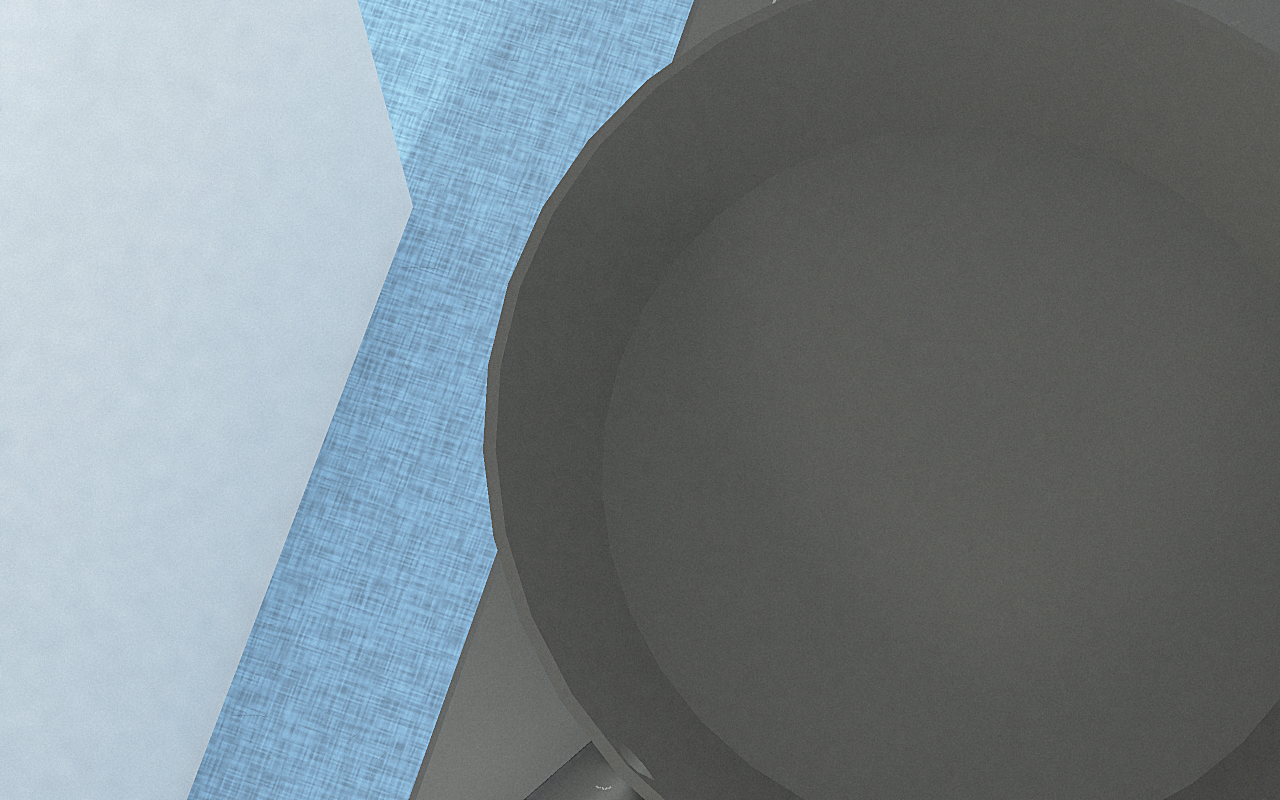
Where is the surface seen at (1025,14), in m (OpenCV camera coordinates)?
(0.097, -0.097, 0.620)

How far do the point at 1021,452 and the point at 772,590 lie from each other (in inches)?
2.84

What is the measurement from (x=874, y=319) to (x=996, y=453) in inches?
1.82

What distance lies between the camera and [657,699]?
0.593 metres

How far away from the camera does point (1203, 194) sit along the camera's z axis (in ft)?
2.084

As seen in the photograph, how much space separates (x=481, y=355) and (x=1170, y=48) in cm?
86.1

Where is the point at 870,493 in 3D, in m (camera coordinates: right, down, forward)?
(0.058, 0.023, 0.618)

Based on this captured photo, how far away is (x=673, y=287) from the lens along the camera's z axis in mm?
633

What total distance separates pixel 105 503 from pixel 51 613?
0.178ft

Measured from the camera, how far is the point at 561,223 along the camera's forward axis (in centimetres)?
59.9

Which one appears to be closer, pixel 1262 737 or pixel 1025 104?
pixel 1262 737

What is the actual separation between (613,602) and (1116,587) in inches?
4.90

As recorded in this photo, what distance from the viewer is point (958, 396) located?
24.59 inches

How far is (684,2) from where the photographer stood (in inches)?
59.31

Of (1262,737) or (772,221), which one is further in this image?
(772,221)

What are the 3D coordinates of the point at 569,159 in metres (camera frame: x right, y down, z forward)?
(-0.042, -0.144, 1.478)

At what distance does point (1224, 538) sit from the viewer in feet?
2.014

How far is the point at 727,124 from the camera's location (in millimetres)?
624

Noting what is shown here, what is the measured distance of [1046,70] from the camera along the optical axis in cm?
63.0

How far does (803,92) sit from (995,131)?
0.054 m
